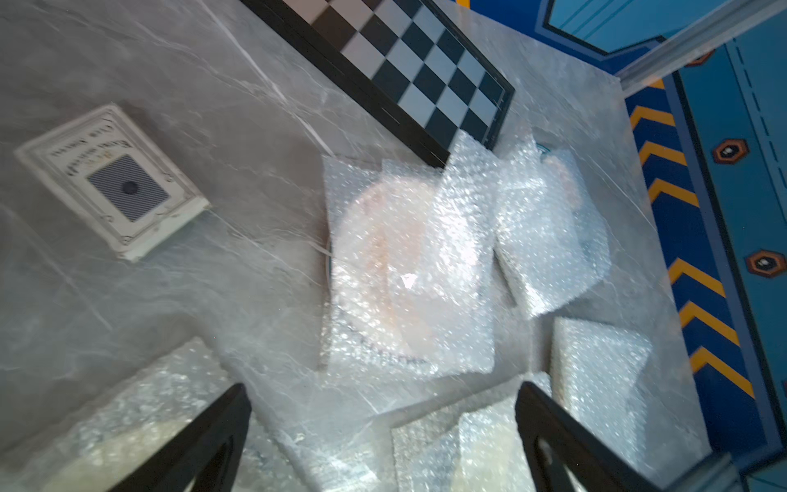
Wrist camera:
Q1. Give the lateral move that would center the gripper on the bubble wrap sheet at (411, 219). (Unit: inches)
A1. 1.0 right

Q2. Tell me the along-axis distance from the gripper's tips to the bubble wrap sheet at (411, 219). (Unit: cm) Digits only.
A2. 18.3

